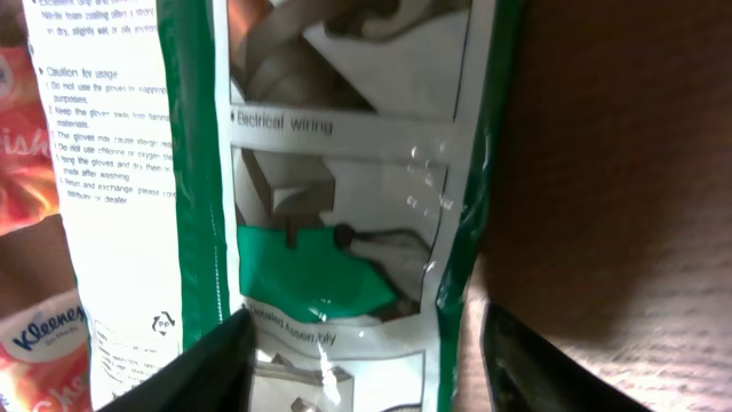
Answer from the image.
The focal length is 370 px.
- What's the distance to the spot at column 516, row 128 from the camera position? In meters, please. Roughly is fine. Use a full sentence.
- The spot at column 516, row 128 sits 0.08 m from the camera.
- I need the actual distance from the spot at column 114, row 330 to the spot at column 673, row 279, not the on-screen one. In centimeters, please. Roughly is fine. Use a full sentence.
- As the crow flies, the spot at column 114, row 330 to the spot at column 673, row 279 is 15 cm.
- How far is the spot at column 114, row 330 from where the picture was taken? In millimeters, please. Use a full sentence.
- The distance between the lens and the spot at column 114, row 330 is 119 mm.
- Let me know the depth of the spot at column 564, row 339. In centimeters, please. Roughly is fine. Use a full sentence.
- Looking through the camera, the spot at column 564, row 339 is about 9 cm away.
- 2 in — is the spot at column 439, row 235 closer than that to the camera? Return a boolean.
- false
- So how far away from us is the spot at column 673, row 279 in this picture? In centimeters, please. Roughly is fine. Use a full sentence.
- The distance from the camera to the spot at column 673, row 279 is 8 cm.
